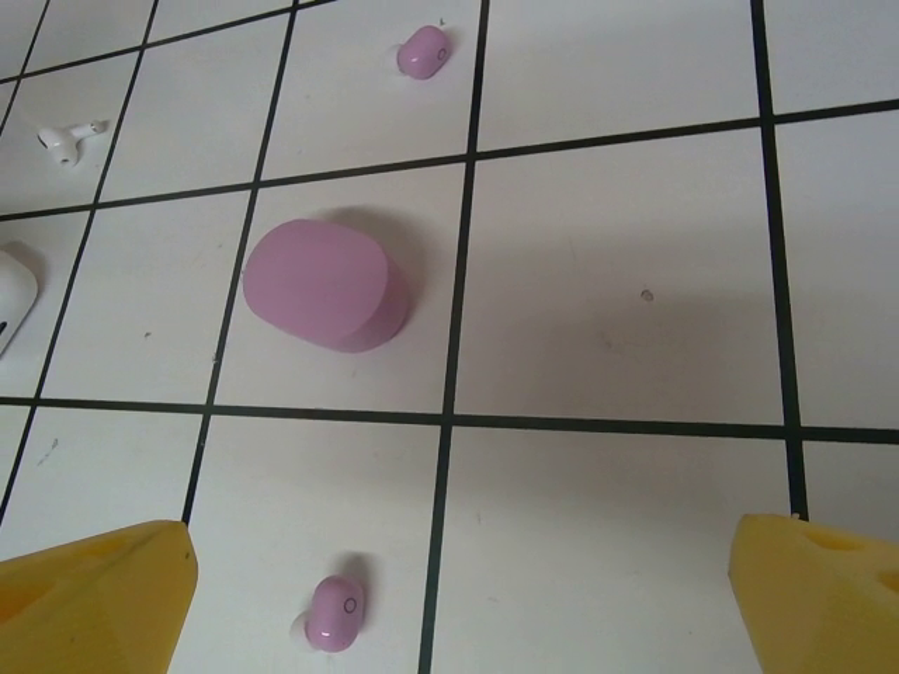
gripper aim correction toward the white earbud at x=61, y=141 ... left 207 mm, up 39 mm
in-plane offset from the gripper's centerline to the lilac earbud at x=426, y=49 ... left 12 mm, up 79 mm
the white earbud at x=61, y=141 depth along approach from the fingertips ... 237 mm
